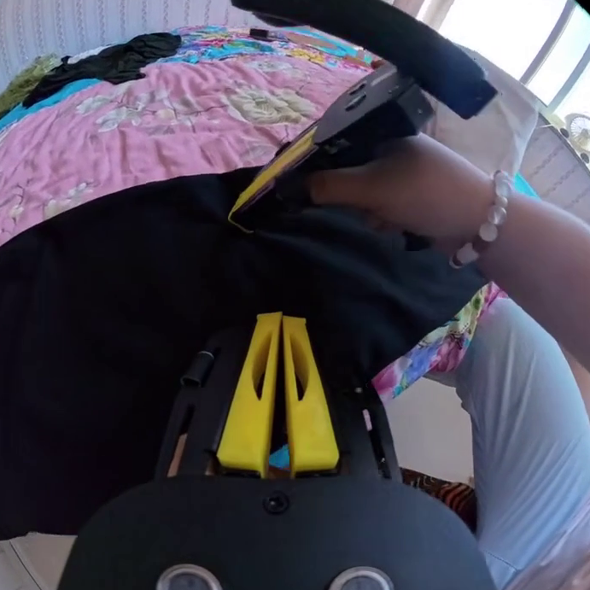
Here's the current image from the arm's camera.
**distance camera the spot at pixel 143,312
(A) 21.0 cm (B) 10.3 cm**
A

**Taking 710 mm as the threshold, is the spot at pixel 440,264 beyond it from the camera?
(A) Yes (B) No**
B

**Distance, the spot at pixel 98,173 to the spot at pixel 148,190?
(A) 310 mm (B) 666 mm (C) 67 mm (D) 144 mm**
D

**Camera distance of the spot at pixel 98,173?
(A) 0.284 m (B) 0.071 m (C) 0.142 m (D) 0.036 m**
A

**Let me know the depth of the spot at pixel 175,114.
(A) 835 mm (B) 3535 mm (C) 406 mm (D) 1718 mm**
C

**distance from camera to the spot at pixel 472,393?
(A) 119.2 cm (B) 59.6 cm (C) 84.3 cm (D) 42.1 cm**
D

